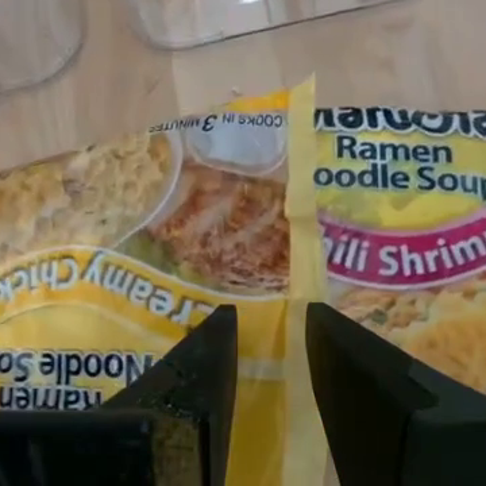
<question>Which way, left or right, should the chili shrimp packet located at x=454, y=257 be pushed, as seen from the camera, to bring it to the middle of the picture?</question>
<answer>left</answer>
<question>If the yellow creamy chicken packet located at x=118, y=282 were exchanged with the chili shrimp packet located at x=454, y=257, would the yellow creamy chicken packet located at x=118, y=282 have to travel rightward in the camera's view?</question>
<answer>yes</answer>
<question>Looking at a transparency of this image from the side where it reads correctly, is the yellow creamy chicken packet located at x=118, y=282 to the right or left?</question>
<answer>left</answer>
